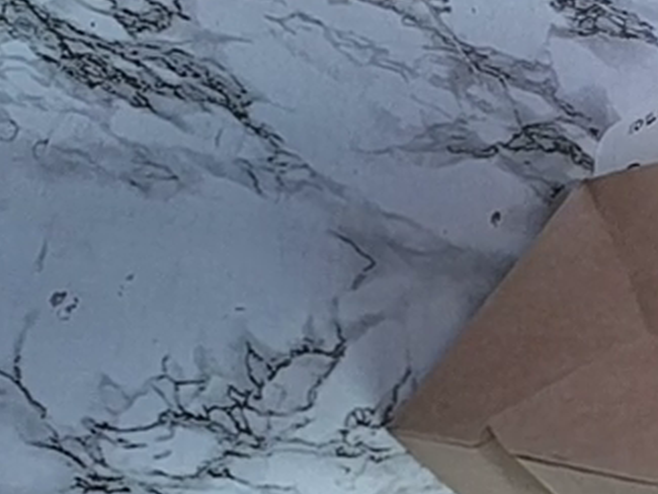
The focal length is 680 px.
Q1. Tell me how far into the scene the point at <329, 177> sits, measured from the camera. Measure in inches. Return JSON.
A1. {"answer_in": 8.4}

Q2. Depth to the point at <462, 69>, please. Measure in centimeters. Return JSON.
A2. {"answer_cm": 24.1}

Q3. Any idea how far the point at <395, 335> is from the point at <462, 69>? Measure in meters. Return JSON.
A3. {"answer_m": 0.101}

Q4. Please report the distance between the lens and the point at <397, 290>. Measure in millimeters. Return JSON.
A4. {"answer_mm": 214}

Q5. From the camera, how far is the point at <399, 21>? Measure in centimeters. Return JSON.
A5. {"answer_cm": 23.5}

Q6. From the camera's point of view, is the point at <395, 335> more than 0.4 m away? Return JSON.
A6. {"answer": false}

